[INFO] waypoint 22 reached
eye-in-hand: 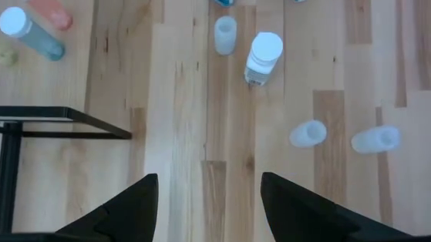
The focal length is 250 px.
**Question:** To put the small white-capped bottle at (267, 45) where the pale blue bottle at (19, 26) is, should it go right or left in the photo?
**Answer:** left

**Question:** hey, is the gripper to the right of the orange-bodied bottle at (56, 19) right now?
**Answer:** Yep.

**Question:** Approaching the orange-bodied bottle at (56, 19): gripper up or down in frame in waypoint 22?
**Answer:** up

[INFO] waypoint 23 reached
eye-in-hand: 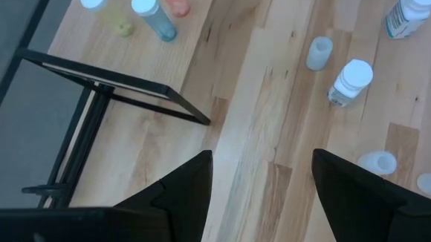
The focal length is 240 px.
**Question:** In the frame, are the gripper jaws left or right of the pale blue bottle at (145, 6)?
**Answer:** right

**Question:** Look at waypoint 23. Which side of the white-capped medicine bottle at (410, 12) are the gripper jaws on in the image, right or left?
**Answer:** left

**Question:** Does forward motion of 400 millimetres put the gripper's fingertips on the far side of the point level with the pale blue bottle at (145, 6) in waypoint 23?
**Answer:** Yep.

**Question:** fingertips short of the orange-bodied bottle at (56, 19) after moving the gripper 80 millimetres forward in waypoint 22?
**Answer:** Yep.

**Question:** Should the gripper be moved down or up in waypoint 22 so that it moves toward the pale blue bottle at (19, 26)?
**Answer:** up

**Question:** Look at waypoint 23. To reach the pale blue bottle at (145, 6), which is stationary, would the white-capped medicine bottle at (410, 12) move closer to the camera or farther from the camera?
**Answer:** closer

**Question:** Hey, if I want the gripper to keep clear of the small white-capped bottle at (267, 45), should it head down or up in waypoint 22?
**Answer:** down

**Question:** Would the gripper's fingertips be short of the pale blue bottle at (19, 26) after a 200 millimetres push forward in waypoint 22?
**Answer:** Nope.

